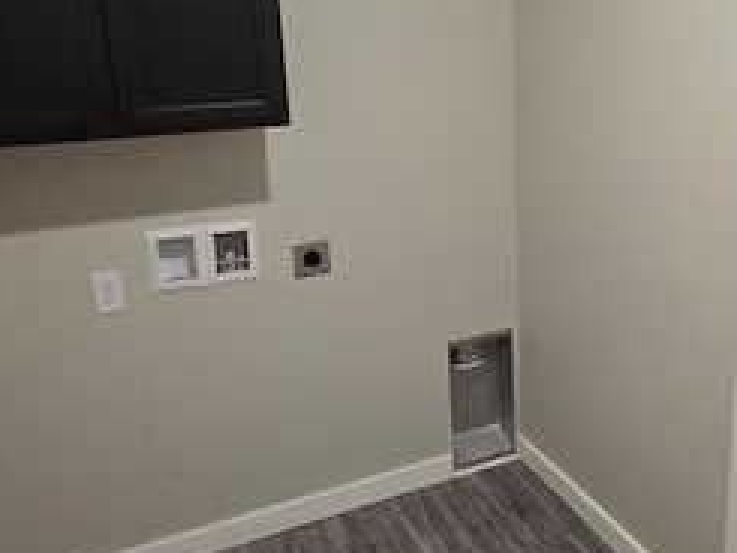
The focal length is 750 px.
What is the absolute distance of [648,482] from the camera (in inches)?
85.6

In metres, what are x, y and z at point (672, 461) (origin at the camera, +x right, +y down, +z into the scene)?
(0.86, 0.53, 2.04)

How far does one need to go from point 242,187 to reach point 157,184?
227 mm

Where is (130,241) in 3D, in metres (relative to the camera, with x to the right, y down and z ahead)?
(-0.64, -0.11, 2.29)

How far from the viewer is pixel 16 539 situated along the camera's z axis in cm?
246

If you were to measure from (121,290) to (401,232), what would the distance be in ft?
2.77

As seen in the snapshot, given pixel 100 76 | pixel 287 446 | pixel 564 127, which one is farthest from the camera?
pixel 287 446

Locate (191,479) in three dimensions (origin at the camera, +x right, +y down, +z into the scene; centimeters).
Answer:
(-52, 63, 258)

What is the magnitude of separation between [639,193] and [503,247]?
776 millimetres

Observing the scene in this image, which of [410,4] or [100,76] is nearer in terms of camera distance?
[100,76]

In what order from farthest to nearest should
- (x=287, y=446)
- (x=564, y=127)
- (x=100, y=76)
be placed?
(x=287, y=446), (x=564, y=127), (x=100, y=76)

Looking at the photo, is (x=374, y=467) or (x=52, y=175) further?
(x=374, y=467)

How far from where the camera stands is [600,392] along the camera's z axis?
235 centimetres

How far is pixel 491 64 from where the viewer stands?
244 centimetres

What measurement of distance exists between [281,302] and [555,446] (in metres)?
1.11

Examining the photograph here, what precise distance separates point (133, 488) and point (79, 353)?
474 mm

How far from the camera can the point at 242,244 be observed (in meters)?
2.40

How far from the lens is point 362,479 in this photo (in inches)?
110

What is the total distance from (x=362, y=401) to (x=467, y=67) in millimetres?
1200

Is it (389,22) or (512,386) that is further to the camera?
(512,386)

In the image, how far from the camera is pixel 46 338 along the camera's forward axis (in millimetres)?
2299

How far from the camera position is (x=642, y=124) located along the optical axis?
74.1 inches

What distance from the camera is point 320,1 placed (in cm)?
223
